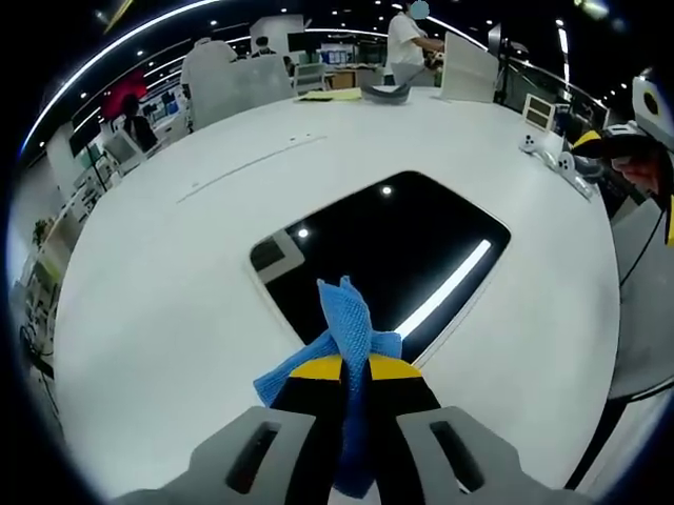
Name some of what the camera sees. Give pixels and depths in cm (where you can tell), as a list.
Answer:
- blue cleaning cloth [343,328]: 11.3 cm
- white table [159,274]: 18.2 cm
- white controller [561,162]
- flat rectangular mirror [390,253]

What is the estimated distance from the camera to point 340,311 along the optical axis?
12.0cm

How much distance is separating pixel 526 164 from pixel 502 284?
377mm

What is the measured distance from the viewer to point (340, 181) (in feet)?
0.869

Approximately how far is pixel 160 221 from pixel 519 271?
0.462 m

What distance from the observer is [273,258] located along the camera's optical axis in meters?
0.184

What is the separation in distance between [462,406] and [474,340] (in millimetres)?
50

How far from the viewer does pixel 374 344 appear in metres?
0.122

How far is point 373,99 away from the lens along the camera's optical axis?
58.5cm

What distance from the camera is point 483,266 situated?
17.0 cm

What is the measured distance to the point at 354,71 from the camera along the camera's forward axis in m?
3.374

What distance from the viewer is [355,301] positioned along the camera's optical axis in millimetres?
125

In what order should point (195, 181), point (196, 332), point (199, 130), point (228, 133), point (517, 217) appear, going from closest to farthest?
point (196, 332), point (517, 217), point (195, 181), point (228, 133), point (199, 130)

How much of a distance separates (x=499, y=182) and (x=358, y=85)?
475.0 cm

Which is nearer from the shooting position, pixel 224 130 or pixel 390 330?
pixel 390 330

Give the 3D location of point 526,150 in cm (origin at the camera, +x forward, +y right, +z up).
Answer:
(38.9, 46.0, 27.7)

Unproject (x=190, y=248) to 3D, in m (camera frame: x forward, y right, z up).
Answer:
(0.203, -0.178, 0.010)

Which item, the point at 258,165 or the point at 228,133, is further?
the point at 228,133
